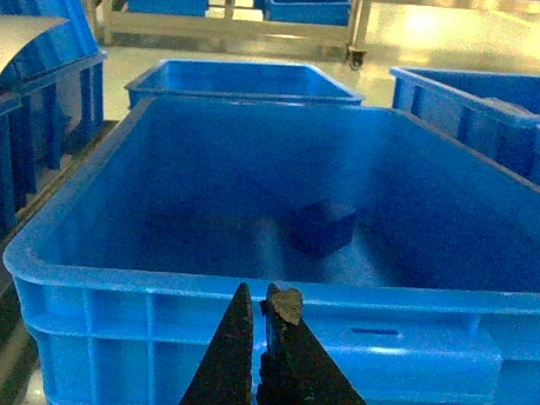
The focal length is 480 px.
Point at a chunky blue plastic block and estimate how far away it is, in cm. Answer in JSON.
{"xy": [297, 84], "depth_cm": 98.7}
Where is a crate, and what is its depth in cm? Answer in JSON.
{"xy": [490, 111], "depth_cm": 62.4}
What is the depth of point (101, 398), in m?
0.22
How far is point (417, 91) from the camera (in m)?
0.87
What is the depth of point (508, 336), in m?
0.20
